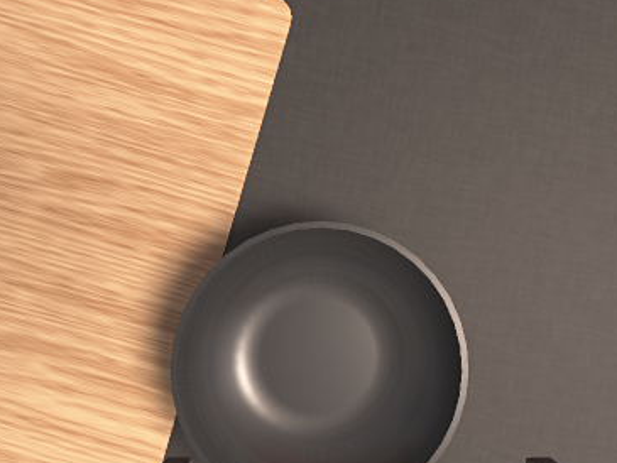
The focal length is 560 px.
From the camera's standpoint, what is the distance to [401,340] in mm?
287

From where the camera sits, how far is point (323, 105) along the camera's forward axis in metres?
0.29

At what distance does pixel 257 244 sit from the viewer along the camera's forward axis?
0.861ft

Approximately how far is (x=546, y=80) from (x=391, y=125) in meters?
0.09

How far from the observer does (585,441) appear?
0.30 metres

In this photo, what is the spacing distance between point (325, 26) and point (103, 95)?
12.2cm

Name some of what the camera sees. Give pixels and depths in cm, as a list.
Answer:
- bowl [318, 370]: 29.0 cm

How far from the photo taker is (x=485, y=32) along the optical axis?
29.3 centimetres

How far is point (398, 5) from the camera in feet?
0.96

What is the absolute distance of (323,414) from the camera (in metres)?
0.29

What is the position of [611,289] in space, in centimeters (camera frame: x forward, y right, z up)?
(29.6, 16.2, -3.1)

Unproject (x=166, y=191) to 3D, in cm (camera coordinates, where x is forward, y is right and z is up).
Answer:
(29.2, -7.4, 2.1)

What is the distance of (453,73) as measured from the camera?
0.29m

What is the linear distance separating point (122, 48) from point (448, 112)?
0.17 meters
